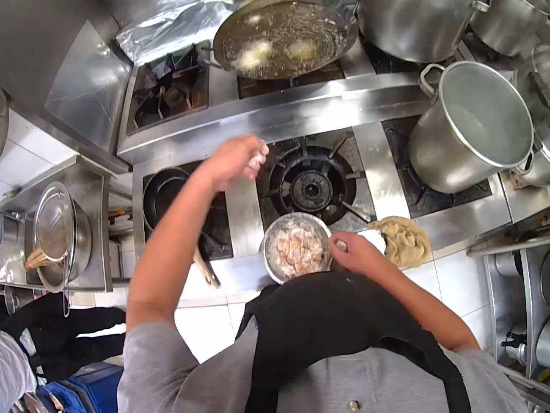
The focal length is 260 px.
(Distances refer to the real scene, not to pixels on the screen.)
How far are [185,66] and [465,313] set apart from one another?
1.915m

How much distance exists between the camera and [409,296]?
39.9 cm

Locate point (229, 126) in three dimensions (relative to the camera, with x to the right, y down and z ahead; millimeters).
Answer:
(-151, -251, 796)

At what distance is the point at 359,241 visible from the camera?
19.36 inches

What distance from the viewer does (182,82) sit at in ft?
2.726

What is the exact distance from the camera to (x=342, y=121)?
2.382 feet

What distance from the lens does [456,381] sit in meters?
0.169

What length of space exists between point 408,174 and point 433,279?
92.5 centimetres

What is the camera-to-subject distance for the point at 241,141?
42.1 centimetres

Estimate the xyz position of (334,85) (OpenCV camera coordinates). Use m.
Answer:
(0.182, -0.386, 0.754)

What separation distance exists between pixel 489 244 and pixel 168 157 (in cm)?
175.8

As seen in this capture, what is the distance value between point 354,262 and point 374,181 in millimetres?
290

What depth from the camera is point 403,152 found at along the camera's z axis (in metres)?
0.671

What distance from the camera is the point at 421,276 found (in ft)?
4.166

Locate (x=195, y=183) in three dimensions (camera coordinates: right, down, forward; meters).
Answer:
(-0.122, -0.033, 0.386)

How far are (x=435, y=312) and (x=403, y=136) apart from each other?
1.690 ft

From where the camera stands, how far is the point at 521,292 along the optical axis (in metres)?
0.906

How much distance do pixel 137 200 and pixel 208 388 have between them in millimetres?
731
